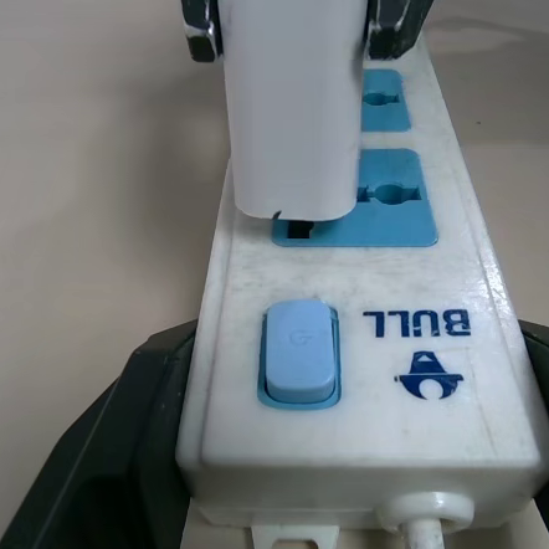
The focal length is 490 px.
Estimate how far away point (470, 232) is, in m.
0.099
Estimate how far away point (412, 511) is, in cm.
7.5
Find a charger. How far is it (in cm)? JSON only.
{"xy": [287, 104], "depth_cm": 7.4}
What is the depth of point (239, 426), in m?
0.073
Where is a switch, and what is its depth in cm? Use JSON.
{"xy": [299, 354], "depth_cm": 7.7}
